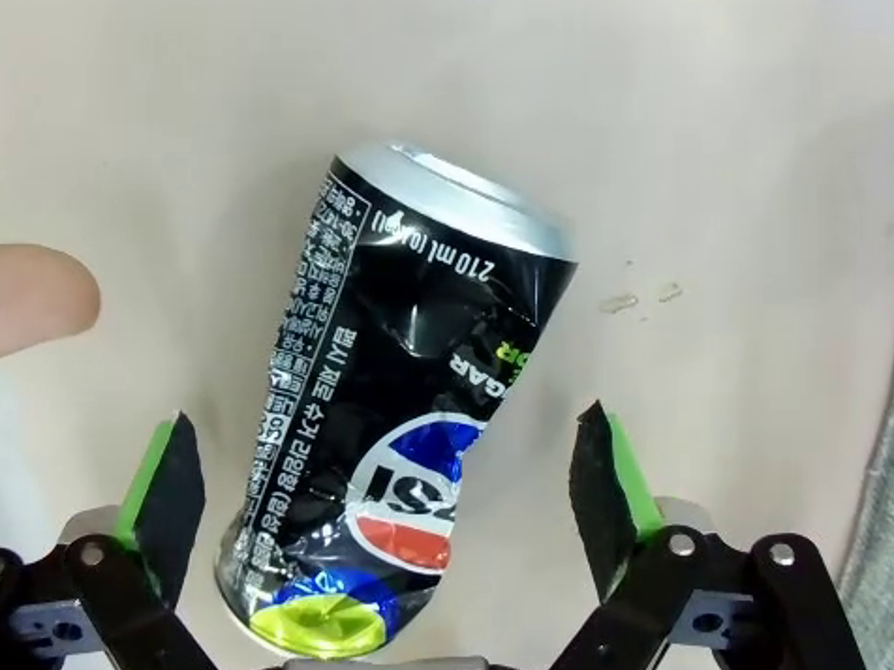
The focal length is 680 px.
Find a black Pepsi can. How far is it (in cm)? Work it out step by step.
Position in the image: (402, 396)
Endpoints: (270, 365), (467, 450)
Apparent size = √((467 - 270)² + (450 - 365)²) = 215 px
Actual size ≈ 4.1 cm
Depth = focal length · actual size / apparent size = 680 · 4.1 / 215 = 13.0 cm
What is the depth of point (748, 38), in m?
0.14
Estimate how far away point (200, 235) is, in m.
0.16
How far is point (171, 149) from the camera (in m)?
0.16
